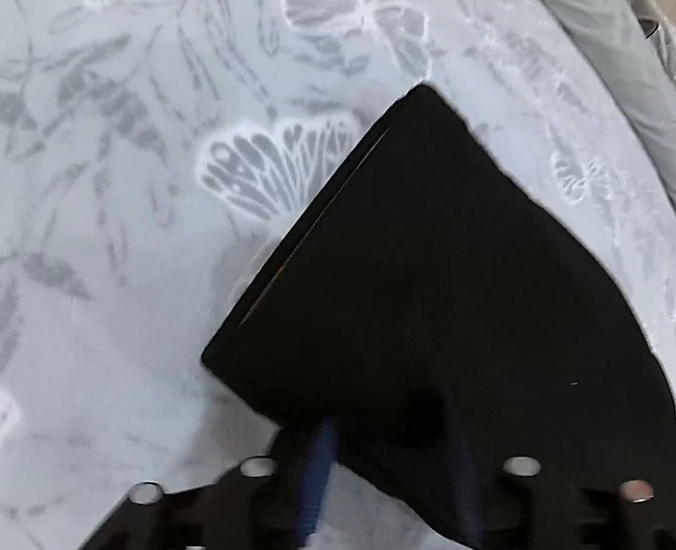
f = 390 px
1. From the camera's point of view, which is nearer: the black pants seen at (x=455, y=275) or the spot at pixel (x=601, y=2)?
I'd say the black pants seen at (x=455, y=275).
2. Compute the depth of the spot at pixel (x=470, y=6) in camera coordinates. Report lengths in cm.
Estimated at 32.4 centimetres.
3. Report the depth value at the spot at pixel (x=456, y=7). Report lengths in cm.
30.4 centimetres from the camera.
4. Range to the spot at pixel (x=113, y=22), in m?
Approximately 0.135 metres.
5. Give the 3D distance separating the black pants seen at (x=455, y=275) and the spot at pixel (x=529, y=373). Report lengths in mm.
Somewhere around 68 millimetres.
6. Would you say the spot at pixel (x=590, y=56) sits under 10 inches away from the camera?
no
